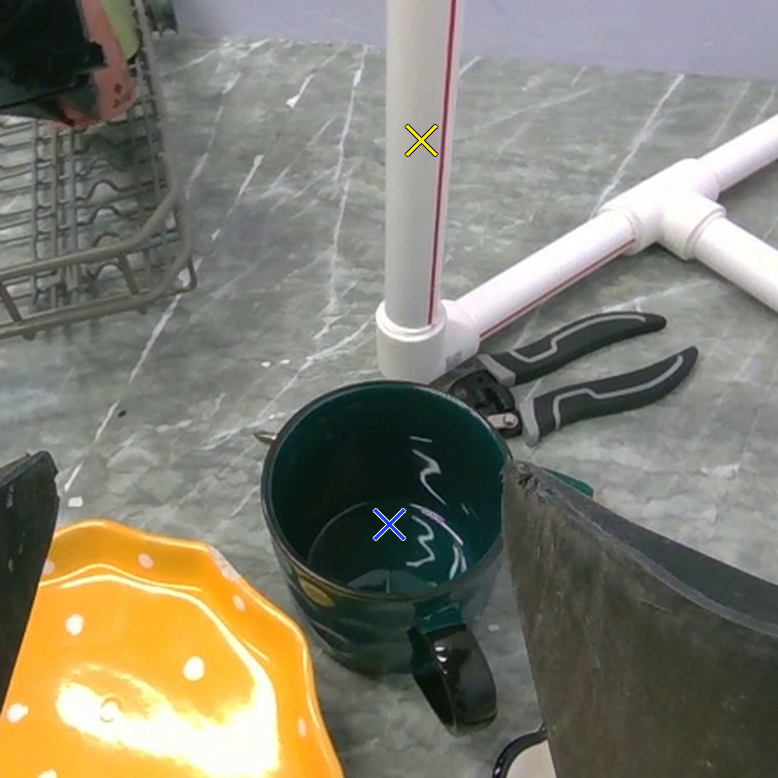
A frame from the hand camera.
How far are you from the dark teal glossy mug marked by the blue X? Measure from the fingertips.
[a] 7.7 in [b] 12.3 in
a
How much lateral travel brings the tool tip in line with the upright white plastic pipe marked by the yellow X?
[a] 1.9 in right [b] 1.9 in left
a
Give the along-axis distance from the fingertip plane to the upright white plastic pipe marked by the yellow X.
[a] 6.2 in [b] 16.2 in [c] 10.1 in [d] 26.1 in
a
